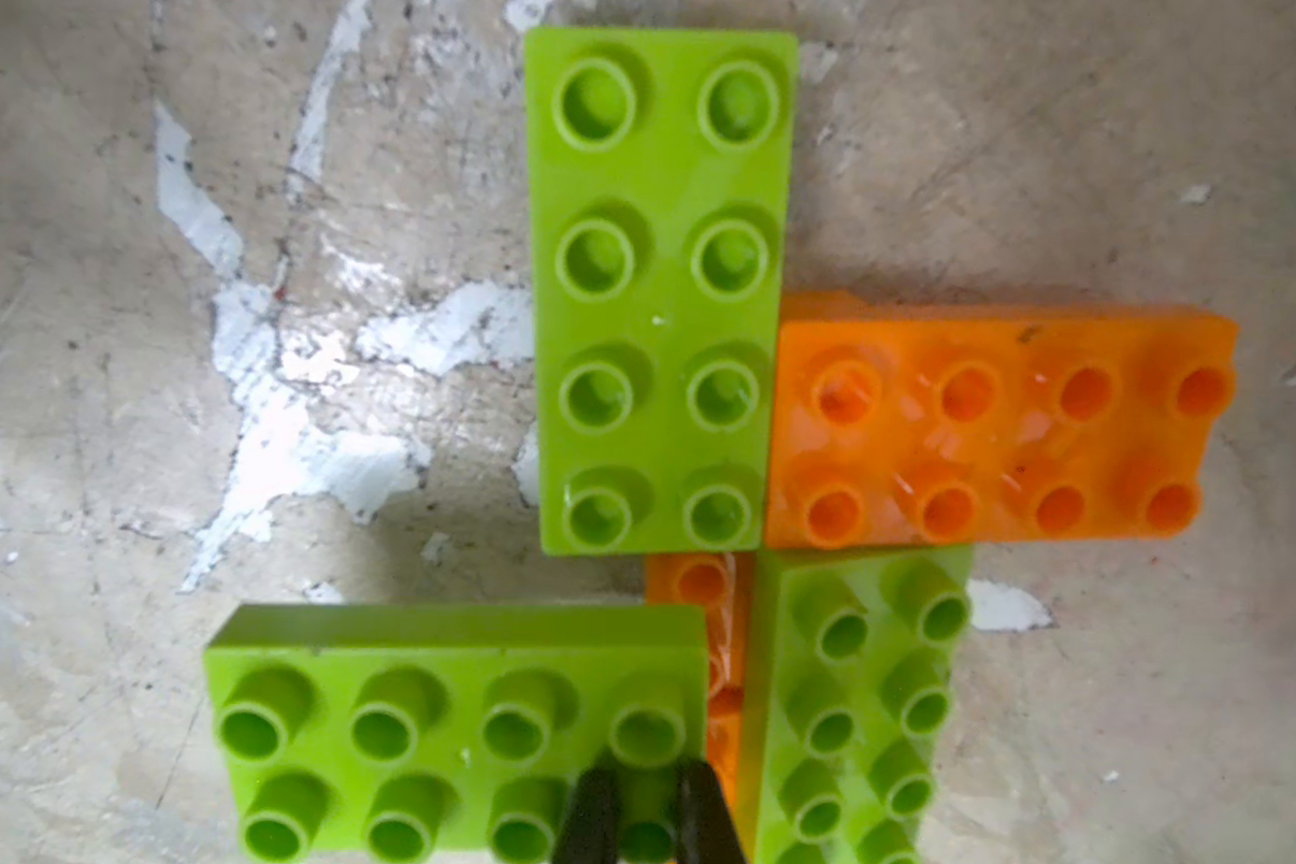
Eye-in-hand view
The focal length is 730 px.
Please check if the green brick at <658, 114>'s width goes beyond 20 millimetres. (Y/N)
Y

